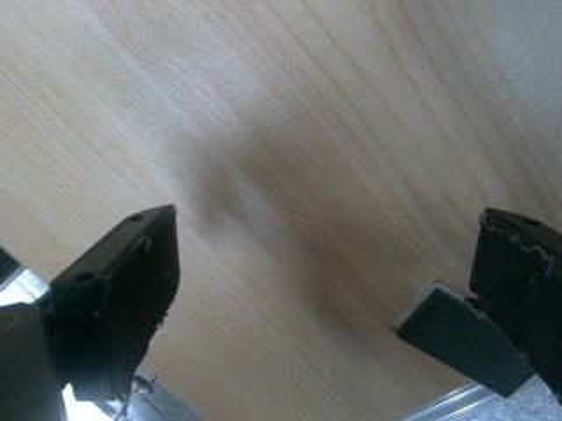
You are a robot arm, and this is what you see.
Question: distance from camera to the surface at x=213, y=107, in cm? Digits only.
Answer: 10.9

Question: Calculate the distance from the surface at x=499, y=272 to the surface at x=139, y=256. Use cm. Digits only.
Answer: 7.7

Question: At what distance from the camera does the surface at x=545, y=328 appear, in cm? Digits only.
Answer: 7.1

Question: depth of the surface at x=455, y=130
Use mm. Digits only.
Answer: 105

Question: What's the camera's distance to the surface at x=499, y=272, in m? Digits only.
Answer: 0.084

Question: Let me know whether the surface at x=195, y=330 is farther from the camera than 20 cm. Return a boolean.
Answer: False

